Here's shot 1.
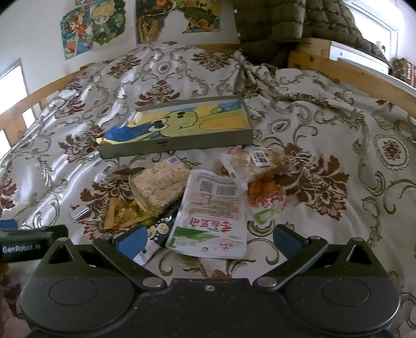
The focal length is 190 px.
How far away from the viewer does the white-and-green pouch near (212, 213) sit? 27.4 cm.
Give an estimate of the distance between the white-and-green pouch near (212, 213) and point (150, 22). 124.9 cm.
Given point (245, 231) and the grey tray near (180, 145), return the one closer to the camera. Point (245, 231).
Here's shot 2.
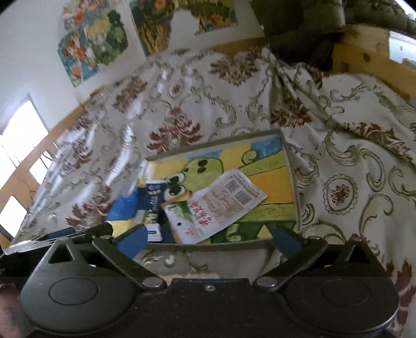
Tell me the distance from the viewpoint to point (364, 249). 6.3 cm.
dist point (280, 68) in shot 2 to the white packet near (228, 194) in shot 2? 47.7 cm.
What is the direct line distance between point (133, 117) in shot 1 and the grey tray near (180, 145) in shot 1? 28.3 cm.
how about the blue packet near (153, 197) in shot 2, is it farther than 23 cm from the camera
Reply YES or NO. YES.
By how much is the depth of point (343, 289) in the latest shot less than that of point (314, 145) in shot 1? 31.9 cm.
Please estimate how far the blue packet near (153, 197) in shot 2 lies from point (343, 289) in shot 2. 40.2 cm.
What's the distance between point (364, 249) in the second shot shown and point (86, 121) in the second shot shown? 97.0 cm.
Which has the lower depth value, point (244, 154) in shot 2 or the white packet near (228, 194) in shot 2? The white packet near (228, 194) in shot 2.
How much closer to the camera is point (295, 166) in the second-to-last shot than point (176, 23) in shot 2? 44.0 cm.
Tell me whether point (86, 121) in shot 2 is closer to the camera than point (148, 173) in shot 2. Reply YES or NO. NO.
